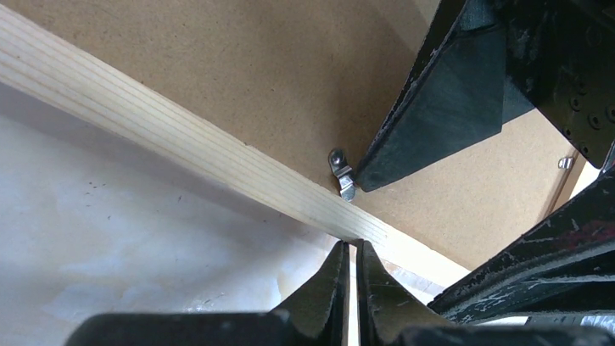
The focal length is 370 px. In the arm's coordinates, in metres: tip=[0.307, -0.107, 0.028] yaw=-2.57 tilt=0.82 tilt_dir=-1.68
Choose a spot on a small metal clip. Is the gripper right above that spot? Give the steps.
Small metal clip: pixel (343, 171)
Spot straight below the gripper: (353, 251)
Offset right in the image ≈ 0.000 m
Offset up in the image ≈ 0.032 m
Image right, in the arm's axes = (cos(yaw), sin(yaw)) = (cos(-2.57), sin(-2.57)) = (-0.841, -0.541)
Image up, in the arm's axes = (-sin(yaw), cos(yaw)) = (0.541, -0.841)
Move = offset right * image right + offset up * image up = 0.000 * (-0.841, -0.541) + 0.032 * (0.541, -0.841) = (0.017, -0.027) m
New position = tip + move = (0.307, -0.107) + (0.017, -0.027) = (0.324, -0.134) m
Length of the move = sqrt(0.017^2 + (-0.027)^2) = 0.032 m
Lined up (within 0.02 m)? 0.032 >= 0.02, so no
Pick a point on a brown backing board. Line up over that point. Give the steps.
Brown backing board: pixel (287, 69)
Spot straight below the gripper: (353, 251)
Offset right in the image ≈ -0.022 m
Offset up in the image ≈ 0.069 m
Image right, in the arm's axes = (cos(yaw), sin(yaw)) = (cos(-2.57), sin(-2.57)) = (-0.841, -0.541)
Image up, in the arm's axes = (-sin(yaw), cos(yaw)) = (0.541, -0.841)
Move = offset right * image right + offset up * image up = -0.022 * (-0.841, -0.541) + 0.069 * (0.541, -0.841) = (0.056, -0.046) m
New position = tip + move = (0.307, -0.107) + (0.056, -0.046) = (0.363, -0.153) m
Length of the move = sqrt(0.056^2 + (-0.046)^2) = 0.072 m
Already lined up (within 0.02 m)? 0.072 >= 0.02, so no
